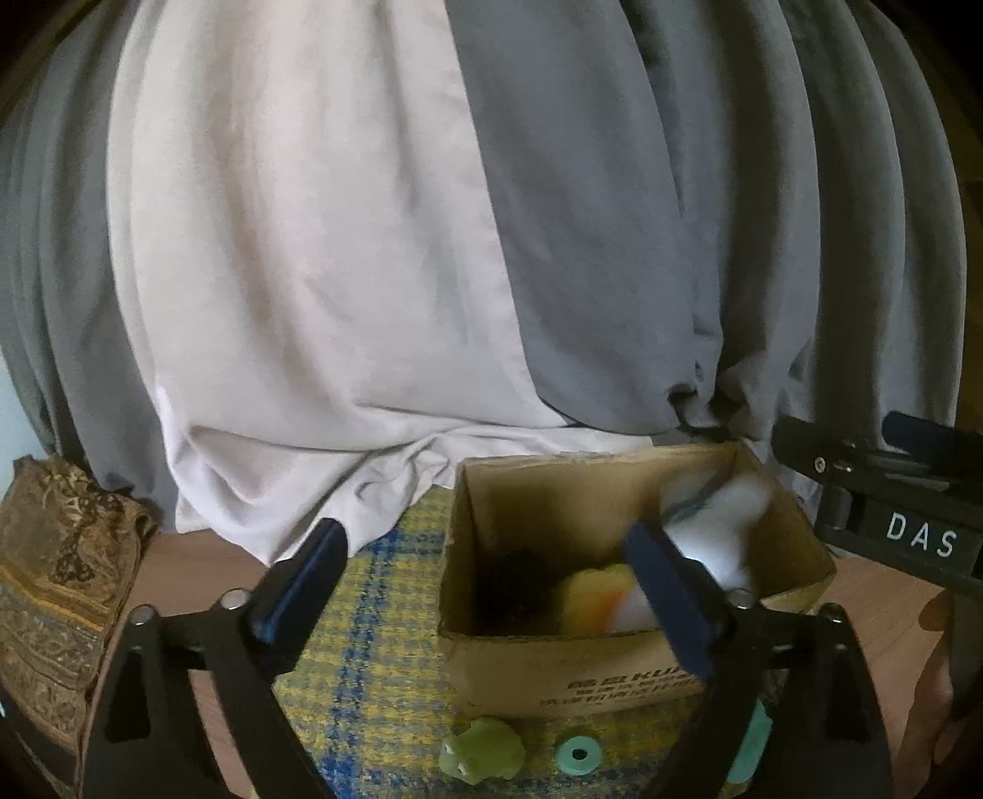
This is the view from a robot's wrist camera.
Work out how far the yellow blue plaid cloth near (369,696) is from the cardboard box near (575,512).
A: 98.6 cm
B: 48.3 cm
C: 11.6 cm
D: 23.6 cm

D: 23.6 cm

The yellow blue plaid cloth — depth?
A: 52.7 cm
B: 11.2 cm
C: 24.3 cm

C: 24.3 cm

